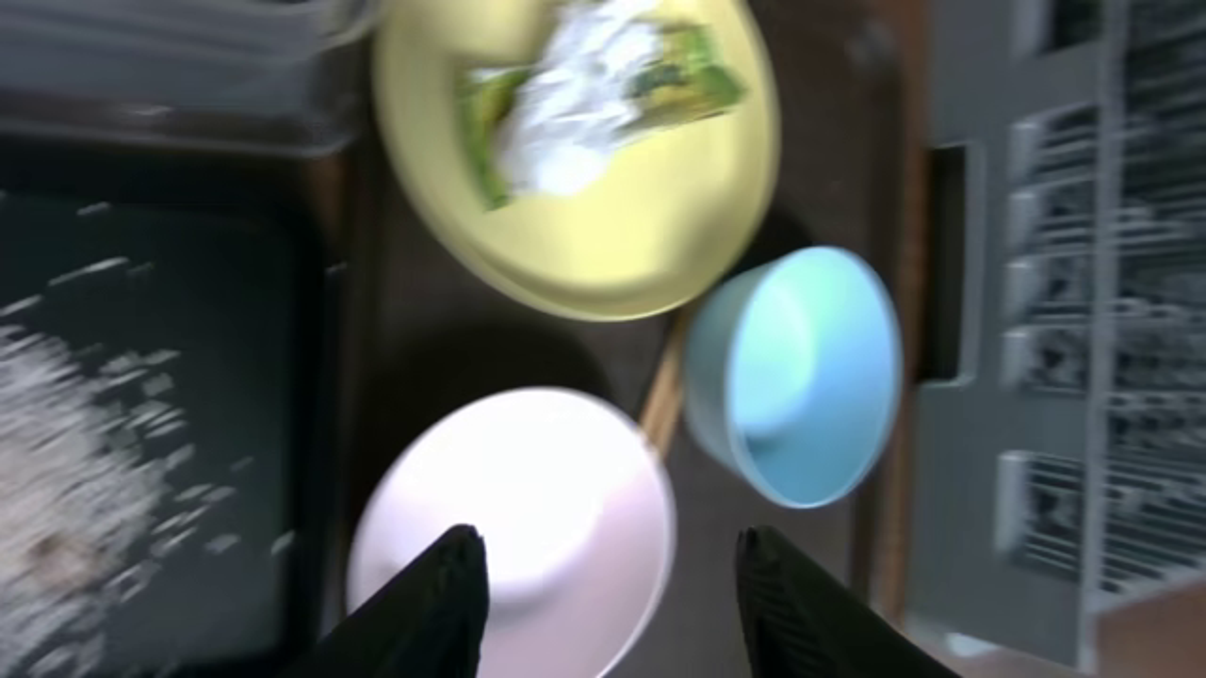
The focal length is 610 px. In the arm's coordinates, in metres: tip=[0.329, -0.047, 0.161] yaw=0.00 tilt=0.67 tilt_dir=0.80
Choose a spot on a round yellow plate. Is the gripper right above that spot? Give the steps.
Round yellow plate: pixel (600, 255)
Spot straight below the gripper: (425, 442)
Offset right in the image ≈ 0.086 m
Offset up in the image ≈ 0.074 m
Image right, in the arm's axes = (cos(yaw), sin(yaw)) = (cos(0.00), sin(0.00)) = (1.000, 0.000)
Image up, in the arm's axes = (-sin(yaw), cos(yaw)) = (0.000, 1.000)
Move = offset right × image right + offset up × image up = 0.086 × (1.000, 0.000) + 0.074 × (0.000, 1.000) = (0.086, 0.074) m
New position = tip + move = (0.329, -0.047) + (0.086, 0.074) = (0.415, 0.027) m
Length of the move = √(0.086² + 0.074²) = 0.113 m
Lined up (within 0.02 m)? 0.113 ≥ 0.02, so no
